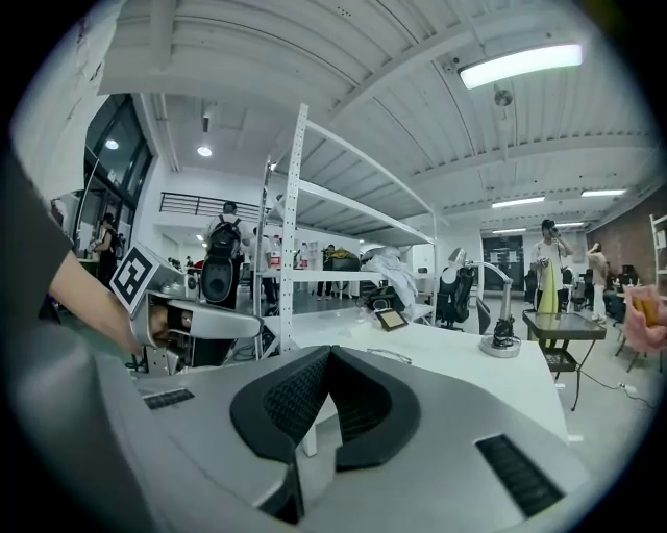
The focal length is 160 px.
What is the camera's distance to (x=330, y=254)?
132.3 centimetres

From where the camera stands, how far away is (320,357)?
9.4 cm

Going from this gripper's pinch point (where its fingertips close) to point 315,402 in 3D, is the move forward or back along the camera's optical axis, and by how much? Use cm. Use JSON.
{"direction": "back", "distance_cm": 2.3}

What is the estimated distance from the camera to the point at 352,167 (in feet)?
3.65

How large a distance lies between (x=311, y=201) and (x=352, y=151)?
0.47m

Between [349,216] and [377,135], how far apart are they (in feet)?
5.48

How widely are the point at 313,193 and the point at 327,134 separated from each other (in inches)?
17.57

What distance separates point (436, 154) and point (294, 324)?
3.06 metres

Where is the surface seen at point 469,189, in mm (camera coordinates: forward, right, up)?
(2630, 3012, 1694)

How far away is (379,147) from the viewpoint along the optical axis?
2.01m

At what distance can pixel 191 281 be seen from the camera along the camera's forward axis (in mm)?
173

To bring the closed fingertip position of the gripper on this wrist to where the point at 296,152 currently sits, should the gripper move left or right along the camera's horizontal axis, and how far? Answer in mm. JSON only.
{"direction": "left", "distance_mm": 171}

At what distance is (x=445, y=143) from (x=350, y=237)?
209.7cm

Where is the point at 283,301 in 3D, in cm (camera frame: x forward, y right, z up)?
(61.4, -20.1, -14.3)

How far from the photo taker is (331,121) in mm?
1424

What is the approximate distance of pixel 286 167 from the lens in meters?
1.11

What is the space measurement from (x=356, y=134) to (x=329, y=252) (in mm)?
1800

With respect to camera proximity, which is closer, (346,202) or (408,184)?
(346,202)

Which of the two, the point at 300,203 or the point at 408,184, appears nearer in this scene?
the point at 300,203

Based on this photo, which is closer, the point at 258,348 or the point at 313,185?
the point at 313,185

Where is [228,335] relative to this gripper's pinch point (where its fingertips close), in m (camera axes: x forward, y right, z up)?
(0.032, -0.102, -0.020)

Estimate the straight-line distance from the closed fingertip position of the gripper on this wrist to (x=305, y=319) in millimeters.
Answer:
1135

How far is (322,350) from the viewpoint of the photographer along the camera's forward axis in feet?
0.33

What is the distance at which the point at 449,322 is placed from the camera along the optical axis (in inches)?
84.09

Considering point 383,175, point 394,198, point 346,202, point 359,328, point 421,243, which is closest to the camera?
point 359,328

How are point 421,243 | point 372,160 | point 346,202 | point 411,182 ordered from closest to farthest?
point 346,202
point 372,160
point 421,243
point 411,182

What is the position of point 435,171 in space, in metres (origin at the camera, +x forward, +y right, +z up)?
(2.231, 1.787, 1.675)
